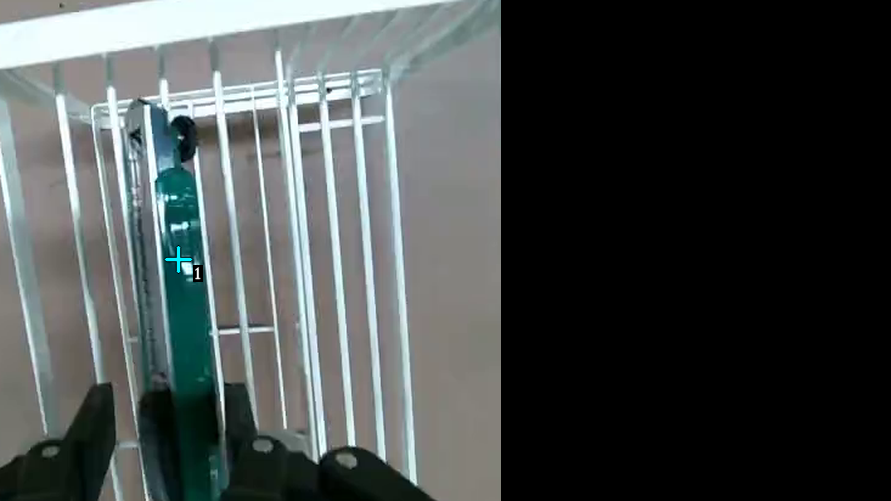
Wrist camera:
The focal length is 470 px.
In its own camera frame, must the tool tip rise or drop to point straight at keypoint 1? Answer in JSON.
{"estimate": "up"}
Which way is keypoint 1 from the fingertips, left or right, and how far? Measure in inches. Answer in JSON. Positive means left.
{"left_in": -0.1}
